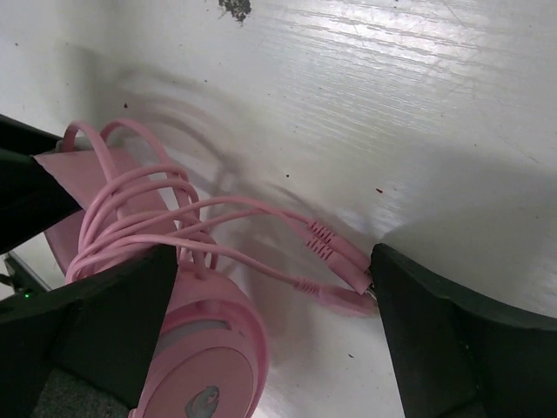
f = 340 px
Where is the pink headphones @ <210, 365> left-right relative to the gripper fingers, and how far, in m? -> Left: 0.027 m.
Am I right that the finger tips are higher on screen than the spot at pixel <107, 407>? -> Yes.
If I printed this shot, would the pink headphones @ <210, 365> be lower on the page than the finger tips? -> Yes.
